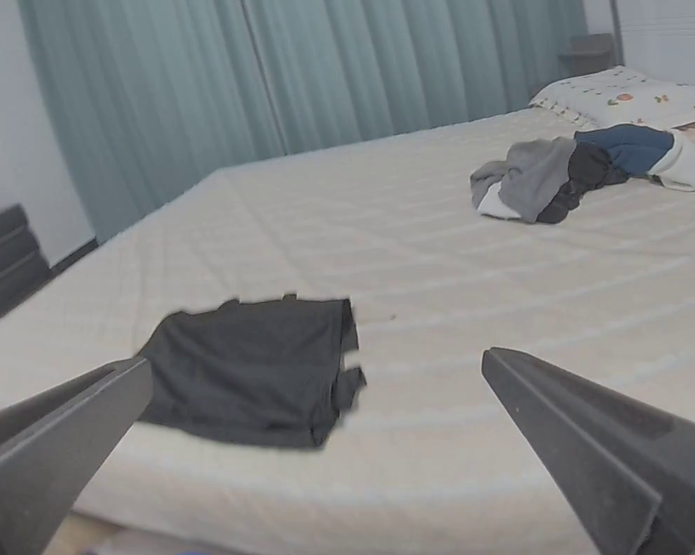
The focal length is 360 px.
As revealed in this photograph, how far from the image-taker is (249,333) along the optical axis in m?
0.520

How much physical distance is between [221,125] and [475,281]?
1.733m

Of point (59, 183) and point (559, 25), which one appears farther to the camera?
point (59, 183)

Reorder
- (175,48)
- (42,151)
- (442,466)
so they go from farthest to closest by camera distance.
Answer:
(42,151), (175,48), (442,466)

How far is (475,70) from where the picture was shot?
154.6 centimetres

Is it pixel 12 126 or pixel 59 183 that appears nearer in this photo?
pixel 12 126

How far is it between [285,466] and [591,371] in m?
0.323

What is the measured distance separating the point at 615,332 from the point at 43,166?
9.307 ft

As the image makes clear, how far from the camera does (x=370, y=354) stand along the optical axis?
470 mm

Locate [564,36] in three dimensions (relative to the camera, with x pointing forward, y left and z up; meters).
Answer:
(1.419, -1.138, 1.123)

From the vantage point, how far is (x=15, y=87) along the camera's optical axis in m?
1.525

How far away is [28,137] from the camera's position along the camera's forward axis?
1.696 meters

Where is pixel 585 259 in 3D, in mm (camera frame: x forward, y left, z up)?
(504, -357, 10)

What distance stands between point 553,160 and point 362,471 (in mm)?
594

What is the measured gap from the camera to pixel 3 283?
1.627m

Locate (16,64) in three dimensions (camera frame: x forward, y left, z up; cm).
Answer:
(148.9, 215.6, 124.1)

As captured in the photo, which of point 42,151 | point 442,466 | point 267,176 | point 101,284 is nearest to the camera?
point 442,466

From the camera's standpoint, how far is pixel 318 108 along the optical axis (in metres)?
1.705

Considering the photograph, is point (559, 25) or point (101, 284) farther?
point (559, 25)

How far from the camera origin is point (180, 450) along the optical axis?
1.252 ft

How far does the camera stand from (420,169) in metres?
1.019

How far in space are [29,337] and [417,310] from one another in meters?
0.767

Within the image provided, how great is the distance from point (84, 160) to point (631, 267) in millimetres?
2753
